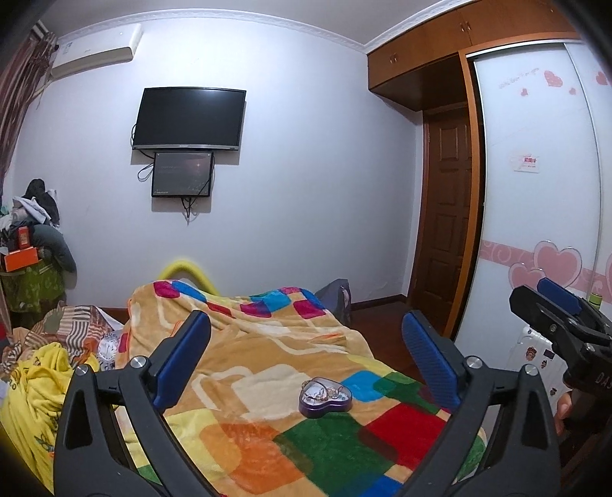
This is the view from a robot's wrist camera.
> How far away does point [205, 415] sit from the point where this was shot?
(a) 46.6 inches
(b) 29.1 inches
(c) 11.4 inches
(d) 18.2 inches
(c) 11.4 inches
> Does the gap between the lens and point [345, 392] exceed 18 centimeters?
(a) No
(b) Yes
(b) Yes
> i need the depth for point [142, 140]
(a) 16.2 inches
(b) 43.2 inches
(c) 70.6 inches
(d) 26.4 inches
(b) 43.2 inches
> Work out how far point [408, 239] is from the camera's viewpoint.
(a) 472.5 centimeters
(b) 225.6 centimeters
(b) 225.6 centimeters
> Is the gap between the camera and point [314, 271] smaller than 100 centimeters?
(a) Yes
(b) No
(b) No
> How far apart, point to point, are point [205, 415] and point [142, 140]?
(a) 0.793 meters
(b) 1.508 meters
(b) 1.508 meters
